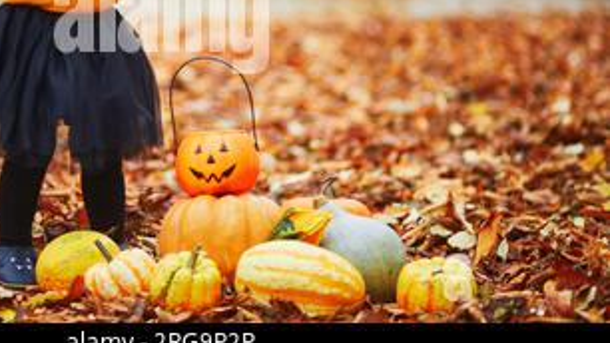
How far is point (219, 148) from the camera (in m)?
3.518
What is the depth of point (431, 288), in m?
3.160
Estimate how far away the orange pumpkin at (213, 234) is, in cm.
344.1
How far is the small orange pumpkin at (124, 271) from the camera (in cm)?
323.6
